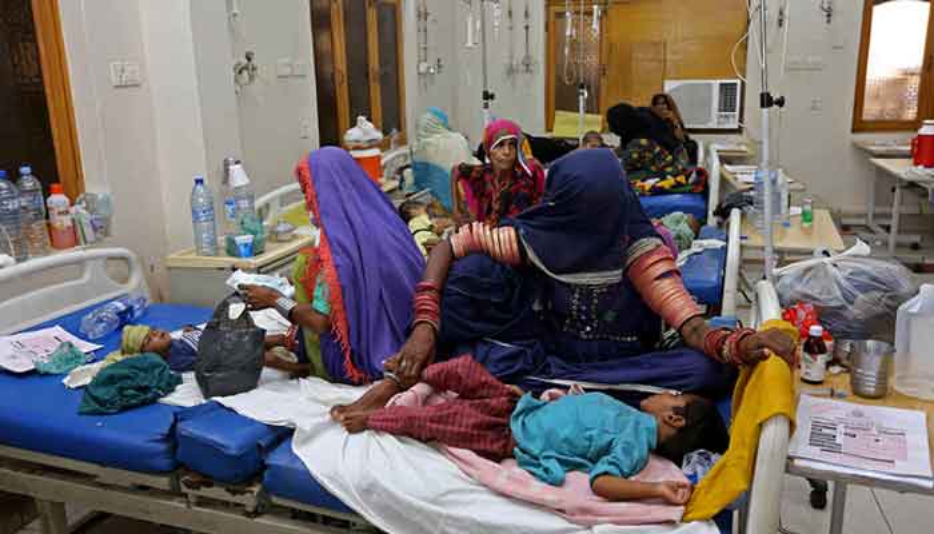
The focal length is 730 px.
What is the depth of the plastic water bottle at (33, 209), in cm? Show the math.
Edges: (26, 164), (41, 255)
Actual span ≈ 36.8 cm
Span in pixels = √((41 - 26)² + (255 - 164)²) = 92 px
Depth = focal length · actual span / span in pixels = 730 · 36.8 / 92 = 292.0 cm
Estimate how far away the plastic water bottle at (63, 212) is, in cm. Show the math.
Edges: (55, 183), (65, 249)
Actual span ≈ 27.3 cm
Span in pixels = √((65 - 55)² + (249 - 183)²) = 67 px
Depth = focal length · actual span / span in pixels = 730 · 27.3 / 67 = 297.4 cm
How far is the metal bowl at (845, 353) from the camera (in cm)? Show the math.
Edges: (844, 339), (844, 367)
Actual span ≈ 7.7 cm
Span in pixels = 367 - 339 = 28 px
Depth = focal length · actual span / span in pixels = 730 · 7.7 / 28 = 200.8 cm
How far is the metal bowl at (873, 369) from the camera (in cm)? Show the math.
Edges: (871, 339), (871, 398)
Actual span ≈ 14.4 cm
Span in pixels = 398 - 339 = 59 px
Depth = focal length · actual span / span in pixels = 730 · 14.4 / 59 = 178.2 cm
